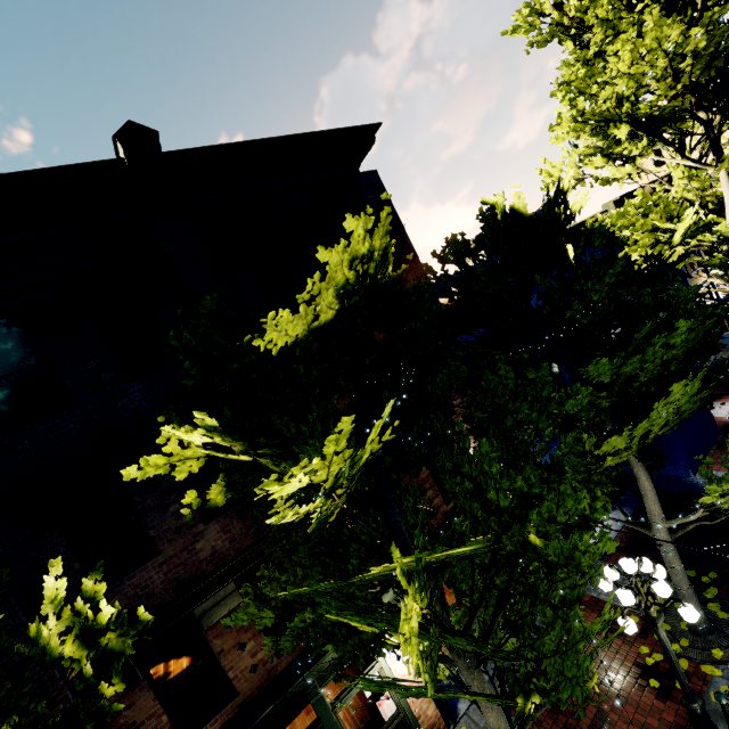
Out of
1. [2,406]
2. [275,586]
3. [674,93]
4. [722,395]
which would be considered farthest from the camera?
[722,395]

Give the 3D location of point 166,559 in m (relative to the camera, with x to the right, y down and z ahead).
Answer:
(-3.55, 3.51, 6.54)

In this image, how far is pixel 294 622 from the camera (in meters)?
4.91

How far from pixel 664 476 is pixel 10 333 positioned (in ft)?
60.3

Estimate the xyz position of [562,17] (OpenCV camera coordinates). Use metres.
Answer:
(6.02, -10.56, 11.10)

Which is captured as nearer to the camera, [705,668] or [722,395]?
[705,668]

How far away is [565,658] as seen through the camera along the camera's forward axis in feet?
11.8

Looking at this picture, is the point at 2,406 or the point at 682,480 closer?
the point at 2,406

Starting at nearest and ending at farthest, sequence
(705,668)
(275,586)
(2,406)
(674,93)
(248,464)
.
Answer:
(248,464) < (275,586) < (2,406) < (705,668) < (674,93)

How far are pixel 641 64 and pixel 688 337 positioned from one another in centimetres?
965

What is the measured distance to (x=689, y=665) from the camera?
7555 mm

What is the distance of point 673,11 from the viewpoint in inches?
401

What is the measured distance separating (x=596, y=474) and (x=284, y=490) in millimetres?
8657

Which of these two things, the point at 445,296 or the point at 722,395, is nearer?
the point at 445,296

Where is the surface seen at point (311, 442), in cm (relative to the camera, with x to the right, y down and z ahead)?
(-68, 100, 466)

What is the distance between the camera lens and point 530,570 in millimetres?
5188

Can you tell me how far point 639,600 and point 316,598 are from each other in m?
5.54

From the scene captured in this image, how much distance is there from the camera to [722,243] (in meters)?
11.0

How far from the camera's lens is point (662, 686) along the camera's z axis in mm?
7453

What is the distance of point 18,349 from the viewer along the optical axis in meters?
6.20

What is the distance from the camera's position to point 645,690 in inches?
296

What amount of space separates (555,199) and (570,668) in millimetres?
8398

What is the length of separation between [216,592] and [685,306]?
9810 mm
